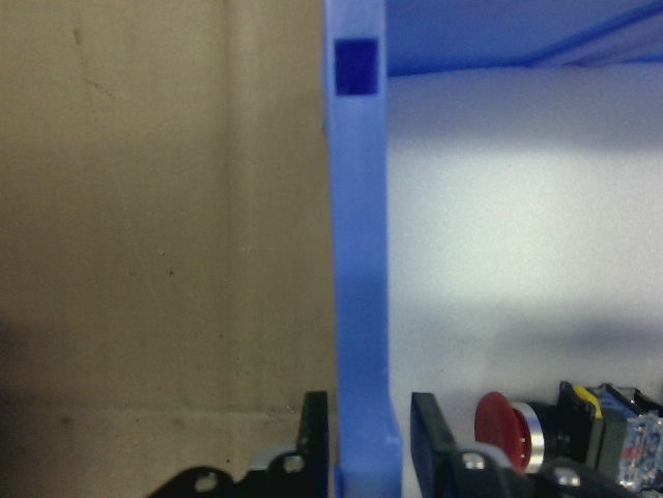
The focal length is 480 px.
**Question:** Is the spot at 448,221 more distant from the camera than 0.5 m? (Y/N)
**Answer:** N

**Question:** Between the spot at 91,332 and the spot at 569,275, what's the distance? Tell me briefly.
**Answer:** 0.24 m

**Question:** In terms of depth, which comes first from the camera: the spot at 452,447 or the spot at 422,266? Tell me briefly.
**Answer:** It looks like the spot at 452,447 is nearer.

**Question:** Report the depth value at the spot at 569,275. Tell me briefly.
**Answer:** That's 0.23 m.

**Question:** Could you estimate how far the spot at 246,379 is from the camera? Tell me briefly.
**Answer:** 0.25 m or so.

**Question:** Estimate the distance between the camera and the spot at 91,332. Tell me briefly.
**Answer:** Estimated at 0.24 m.

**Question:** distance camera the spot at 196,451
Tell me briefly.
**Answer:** The depth is 0.26 m.

